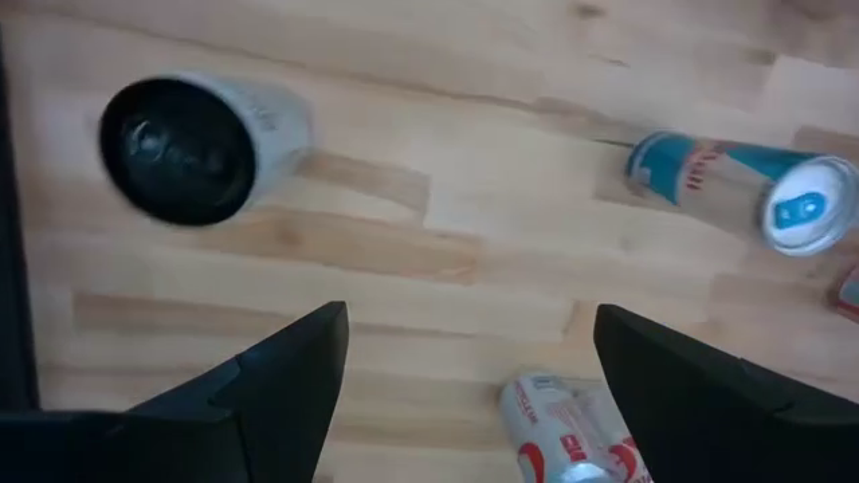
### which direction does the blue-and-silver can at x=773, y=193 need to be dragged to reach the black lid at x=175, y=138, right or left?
Left.

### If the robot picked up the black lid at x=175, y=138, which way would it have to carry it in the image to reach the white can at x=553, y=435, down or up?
Down.

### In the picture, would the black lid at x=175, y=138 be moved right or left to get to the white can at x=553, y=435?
Right.

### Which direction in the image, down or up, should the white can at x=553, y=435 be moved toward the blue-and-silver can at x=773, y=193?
Up.

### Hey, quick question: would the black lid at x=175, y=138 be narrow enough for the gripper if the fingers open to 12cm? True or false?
True.

